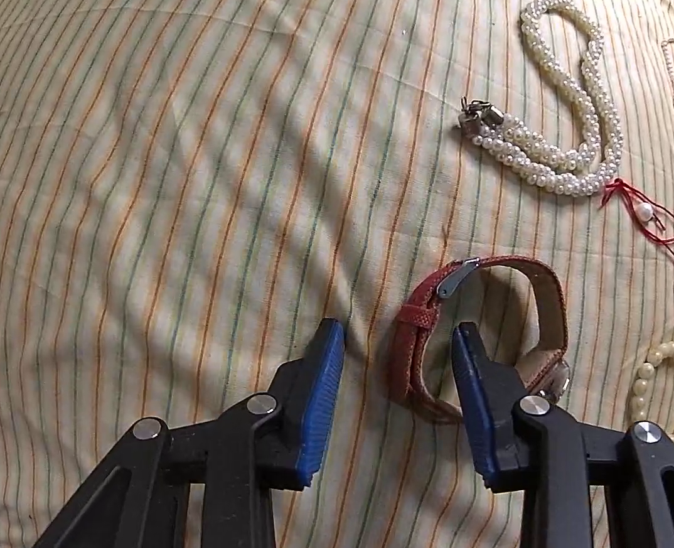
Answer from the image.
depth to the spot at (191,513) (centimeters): 11
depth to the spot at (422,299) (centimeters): 11
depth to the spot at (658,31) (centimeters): 16
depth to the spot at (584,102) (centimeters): 14
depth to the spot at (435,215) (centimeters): 13
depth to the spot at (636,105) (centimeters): 15
